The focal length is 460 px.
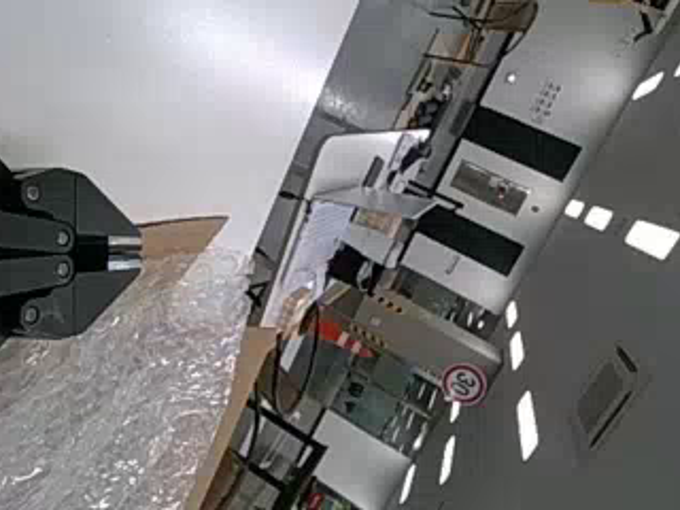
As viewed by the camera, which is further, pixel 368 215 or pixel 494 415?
pixel 494 415

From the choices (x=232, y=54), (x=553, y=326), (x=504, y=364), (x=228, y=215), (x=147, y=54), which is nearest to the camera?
(x=147, y=54)

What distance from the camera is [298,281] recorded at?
119.7cm

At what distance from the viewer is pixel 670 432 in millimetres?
2891

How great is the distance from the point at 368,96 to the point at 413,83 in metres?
1.127

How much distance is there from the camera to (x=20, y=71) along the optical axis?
0.762 ft

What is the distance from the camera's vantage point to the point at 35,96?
0.245 meters

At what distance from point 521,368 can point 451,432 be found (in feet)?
9.742

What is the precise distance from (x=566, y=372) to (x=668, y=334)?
5.370 feet

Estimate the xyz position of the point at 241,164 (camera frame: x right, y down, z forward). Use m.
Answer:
(-0.101, -0.092, 0.465)

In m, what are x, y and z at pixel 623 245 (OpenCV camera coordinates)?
(3.230, -0.110, 5.313)

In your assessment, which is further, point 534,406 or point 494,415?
point 494,415

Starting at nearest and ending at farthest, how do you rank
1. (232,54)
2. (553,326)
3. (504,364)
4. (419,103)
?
(232,54) < (419,103) < (553,326) < (504,364)

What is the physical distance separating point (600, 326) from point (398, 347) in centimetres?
406.5

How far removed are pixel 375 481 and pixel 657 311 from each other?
9099mm

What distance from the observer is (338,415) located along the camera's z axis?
12134 mm

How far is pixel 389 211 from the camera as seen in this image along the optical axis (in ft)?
3.374

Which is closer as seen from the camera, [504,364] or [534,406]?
[534,406]

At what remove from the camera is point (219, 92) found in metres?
0.383

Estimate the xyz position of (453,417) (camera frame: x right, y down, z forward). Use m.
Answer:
(2.320, 3.337, 9.490)

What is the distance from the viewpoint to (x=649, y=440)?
303.5 centimetres

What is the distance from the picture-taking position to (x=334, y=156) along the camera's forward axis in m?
1.059

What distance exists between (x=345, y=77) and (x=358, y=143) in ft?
6.479
